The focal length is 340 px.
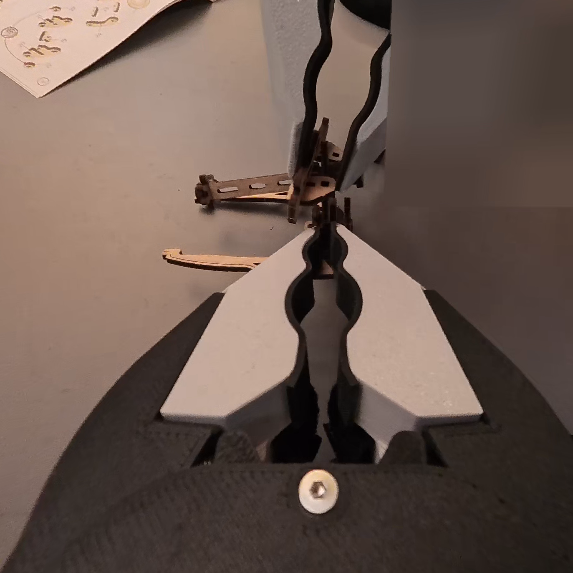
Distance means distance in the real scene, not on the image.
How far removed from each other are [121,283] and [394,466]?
0.534 feet

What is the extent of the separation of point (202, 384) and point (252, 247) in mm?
122

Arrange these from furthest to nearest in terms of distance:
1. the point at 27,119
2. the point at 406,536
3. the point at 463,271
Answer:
the point at 27,119 > the point at 463,271 > the point at 406,536

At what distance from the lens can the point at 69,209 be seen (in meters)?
0.193

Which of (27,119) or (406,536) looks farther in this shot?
(27,119)

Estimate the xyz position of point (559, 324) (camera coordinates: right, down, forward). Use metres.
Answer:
(0.159, 0.022, 0.178)

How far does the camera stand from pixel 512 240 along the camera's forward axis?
196 mm

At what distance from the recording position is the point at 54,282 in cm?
18.0

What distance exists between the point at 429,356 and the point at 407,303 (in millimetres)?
18

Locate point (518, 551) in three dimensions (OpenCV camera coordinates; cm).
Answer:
(3.1, 3.5, 4.4)

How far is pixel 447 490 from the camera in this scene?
0.050 metres

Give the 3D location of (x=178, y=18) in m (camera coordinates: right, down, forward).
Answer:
(-0.080, -0.204, 0.250)

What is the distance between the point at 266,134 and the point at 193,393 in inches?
7.42

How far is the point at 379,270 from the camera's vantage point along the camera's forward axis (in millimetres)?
101

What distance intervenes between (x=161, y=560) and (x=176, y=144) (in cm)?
21.0

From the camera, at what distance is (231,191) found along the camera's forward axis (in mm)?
166

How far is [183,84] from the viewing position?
22.8 cm

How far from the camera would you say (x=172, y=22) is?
9.80 inches

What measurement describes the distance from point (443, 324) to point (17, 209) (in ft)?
0.706

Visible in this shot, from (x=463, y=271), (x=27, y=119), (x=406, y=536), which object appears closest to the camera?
(x=406, y=536)

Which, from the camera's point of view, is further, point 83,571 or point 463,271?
point 463,271

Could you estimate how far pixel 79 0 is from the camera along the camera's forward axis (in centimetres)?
23.8

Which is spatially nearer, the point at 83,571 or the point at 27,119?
the point at 83,571
